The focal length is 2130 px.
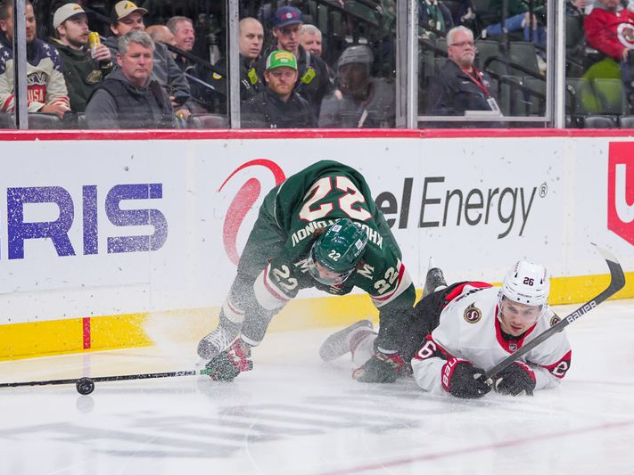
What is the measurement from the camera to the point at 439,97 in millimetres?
13796

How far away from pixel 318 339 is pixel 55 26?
2.42m

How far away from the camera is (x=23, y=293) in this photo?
431 inches

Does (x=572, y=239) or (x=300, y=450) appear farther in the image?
(x=572, y=239)

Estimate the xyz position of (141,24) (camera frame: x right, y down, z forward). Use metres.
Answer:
(-0.97, -1.17, 11.70)

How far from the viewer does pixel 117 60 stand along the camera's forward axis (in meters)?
11.7

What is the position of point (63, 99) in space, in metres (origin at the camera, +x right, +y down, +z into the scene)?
(-1.35, -0.73, 11.31)

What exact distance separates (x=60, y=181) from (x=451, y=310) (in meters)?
2.72

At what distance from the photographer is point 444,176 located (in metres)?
13.5

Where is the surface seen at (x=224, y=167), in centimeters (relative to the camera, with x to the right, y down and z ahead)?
(-53, -40, 1209)

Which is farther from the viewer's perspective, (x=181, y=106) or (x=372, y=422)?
(x=181, y=106)

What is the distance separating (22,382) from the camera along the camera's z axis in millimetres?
9494

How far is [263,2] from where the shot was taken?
12493 millimetres

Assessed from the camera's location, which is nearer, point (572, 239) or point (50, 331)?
point (50, 331)

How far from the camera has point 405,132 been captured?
43.5ft

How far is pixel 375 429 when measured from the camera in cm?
830

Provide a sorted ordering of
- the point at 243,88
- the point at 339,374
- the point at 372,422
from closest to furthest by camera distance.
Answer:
the point at 372,422
the point at 339,374
the point at 243,88

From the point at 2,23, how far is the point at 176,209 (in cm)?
155

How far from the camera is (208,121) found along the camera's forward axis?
12251mm

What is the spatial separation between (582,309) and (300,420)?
1398mm

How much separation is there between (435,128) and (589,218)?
1724 mm

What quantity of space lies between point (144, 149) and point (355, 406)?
9.84 ft

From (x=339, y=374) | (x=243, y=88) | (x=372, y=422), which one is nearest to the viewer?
(x=372, y=422)
